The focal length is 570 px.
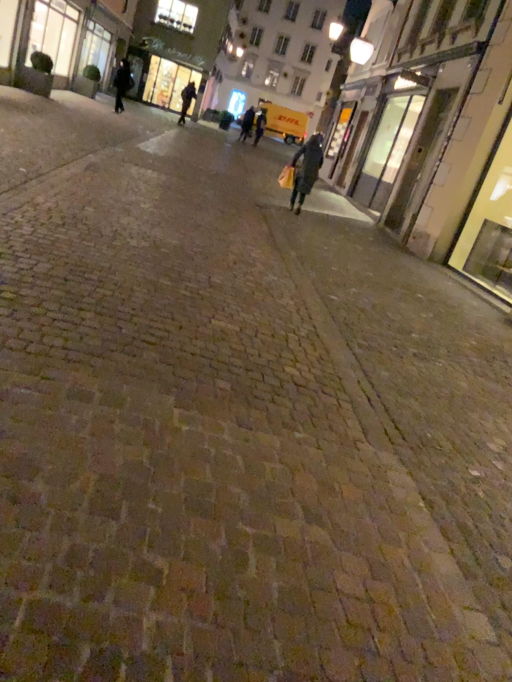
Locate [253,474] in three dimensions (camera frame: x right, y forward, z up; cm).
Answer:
(-1, 232, -57)

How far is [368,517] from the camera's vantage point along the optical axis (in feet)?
7.63

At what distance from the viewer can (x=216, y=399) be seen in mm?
2814

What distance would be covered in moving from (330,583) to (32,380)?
1.44 m

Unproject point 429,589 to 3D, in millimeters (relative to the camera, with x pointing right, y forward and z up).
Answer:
(623, 2039, -914)

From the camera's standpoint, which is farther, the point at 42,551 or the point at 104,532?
the point at 104,532

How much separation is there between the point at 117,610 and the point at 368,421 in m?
2.01

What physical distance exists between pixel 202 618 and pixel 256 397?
150 centimetres

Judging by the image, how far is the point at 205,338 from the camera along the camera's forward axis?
138 inches

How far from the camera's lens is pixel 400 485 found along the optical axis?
266 centimetres

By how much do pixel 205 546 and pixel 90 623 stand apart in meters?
0.48

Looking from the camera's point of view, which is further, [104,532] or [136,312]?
[136,312]

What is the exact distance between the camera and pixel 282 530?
205 centimetres

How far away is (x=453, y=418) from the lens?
364 cm

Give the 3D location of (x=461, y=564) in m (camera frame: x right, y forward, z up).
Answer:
(0.81, 2.24, -0.91)

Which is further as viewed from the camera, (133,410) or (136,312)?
(136,312)

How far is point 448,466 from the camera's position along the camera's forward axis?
300 centimetres

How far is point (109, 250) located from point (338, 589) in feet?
10.8

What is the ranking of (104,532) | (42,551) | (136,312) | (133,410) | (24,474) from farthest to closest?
(136,312) > (133,410) > (24,474) > (104,532) > (42,551)

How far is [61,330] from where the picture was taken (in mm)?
2926

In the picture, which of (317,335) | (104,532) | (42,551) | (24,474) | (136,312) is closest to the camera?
(42,551)

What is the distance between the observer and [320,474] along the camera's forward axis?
8.21ft

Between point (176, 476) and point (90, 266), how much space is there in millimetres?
2281
